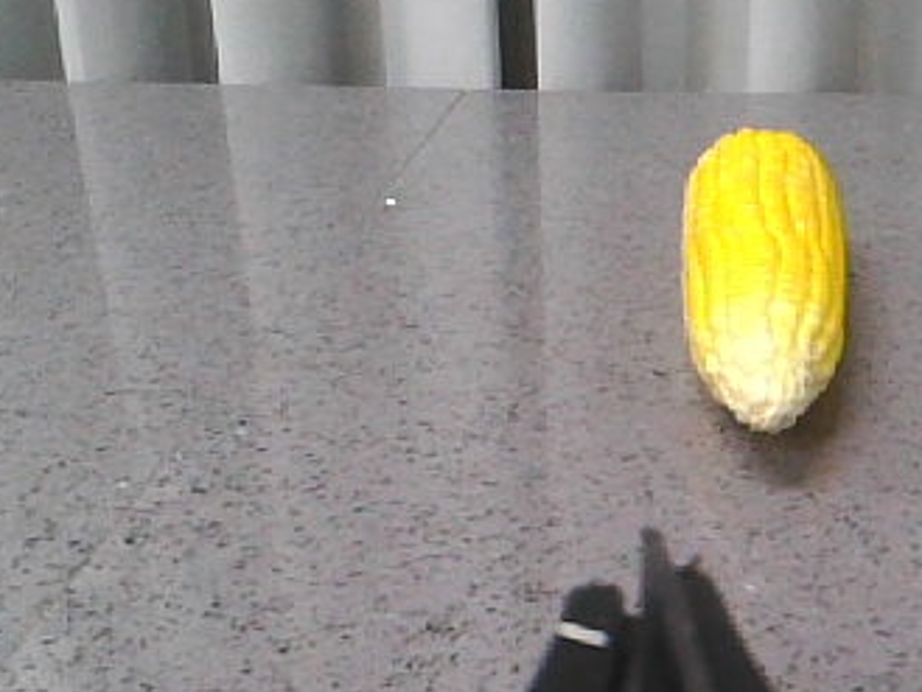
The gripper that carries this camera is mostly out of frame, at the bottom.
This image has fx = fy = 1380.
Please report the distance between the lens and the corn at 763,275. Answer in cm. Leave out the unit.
36.6
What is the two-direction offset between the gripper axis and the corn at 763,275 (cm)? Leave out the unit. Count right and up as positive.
(3.3, -5.0)
